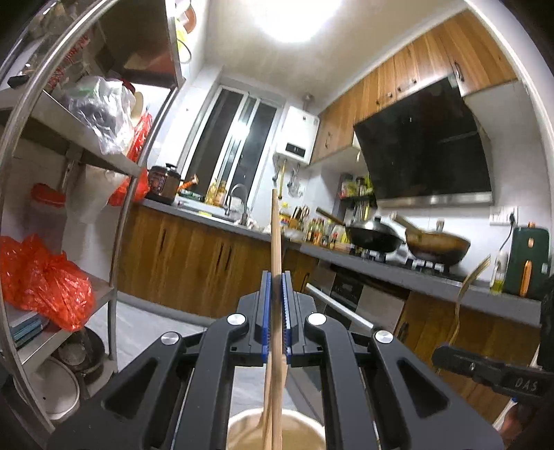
Input: Please tell me the depth of the spot at pixel [254, 153] as seen from the camera. Tell me briefly.
Output: Estimated at 2.142 metres.
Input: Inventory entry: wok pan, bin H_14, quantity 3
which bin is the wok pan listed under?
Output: The wok pan is listed under bin H_14.
Input: Relative to the spot at pixel [384, 360], how far back does the spot at pixel [296, 96] sit? Tell me briefly.
Output: 2.026 metres, approximately.
Input: How much more distant from the viewpoint is the spot at pixel [99, 153] than the wooden utensil located at [276, 235]? Tell me briefly.
Output: About 0.161 metres.
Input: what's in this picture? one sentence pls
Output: A kitchen seen from low down, with black gripper fingers around a tall wooden stick or handle in front, and wooden cabinets, a counter with pans and a metal shelf rack behind.
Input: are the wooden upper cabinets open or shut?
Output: The wooden upper cabinets are shut.
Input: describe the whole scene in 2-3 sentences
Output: This is a bright kitchen with wooden cabinets, a grey countertop, a sink tap by a window and pans near a dark range hood. A metal rack on the left holds red and clear plastic bags and some cookware. In front, black gripper fingers are on either side of a long wooden handle that rises above a pale round container.
Input: Quick one: the spot at pixel [301, 181] or the spot at pixel [131, 105], which is farther out from the camera? Tell me briefly.
Output: The spot at pixel [301, 181], by depth.
